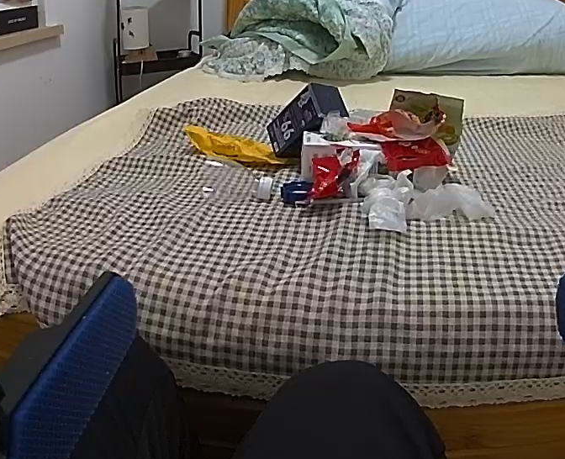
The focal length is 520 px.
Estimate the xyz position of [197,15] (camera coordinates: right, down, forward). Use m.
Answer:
(-0.442, -1.029, 2.351)

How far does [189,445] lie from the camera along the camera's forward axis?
0.455m

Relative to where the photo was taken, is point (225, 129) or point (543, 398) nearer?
point (543, 398)

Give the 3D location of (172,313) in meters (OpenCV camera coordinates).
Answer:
(-0.118, 0.093, 0.544)

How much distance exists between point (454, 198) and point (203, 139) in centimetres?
46.0

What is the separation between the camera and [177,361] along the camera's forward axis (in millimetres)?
543

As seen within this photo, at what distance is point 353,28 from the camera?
1440 millimetres

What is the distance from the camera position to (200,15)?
7.797 feet

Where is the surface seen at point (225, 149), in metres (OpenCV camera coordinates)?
(-0.100, -0.137, 0.887)

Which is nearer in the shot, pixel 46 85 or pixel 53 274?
pixel 53 274

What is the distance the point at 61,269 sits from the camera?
1.866 ft

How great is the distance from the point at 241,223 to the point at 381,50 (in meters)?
1.057

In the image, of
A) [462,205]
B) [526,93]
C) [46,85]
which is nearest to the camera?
[462,205]

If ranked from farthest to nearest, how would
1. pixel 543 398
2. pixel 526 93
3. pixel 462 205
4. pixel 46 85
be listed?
pixel 46 85 > pixel 526 93 > pixel 462 205 > pixel 543 398

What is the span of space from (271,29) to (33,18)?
997 millimetres

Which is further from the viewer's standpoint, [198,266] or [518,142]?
[518,142]

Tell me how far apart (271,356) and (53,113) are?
1.810 metres

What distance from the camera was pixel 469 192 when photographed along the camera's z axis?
2.165ft

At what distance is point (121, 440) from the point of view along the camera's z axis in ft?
1.207

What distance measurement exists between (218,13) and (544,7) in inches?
60.63

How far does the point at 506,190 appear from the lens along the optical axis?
738mm

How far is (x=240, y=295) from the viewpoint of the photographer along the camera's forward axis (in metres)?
0.544
